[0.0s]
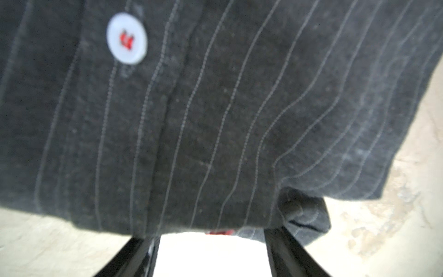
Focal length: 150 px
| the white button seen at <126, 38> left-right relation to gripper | Left. |
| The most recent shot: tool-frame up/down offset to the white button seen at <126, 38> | Up 91 millimeters. |
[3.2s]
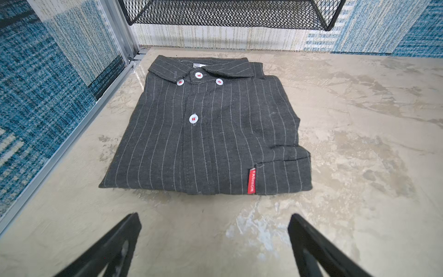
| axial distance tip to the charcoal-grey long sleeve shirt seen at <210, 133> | 93 millimeters. |
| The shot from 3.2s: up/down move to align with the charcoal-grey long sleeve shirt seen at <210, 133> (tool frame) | Up 10 millimeters. |
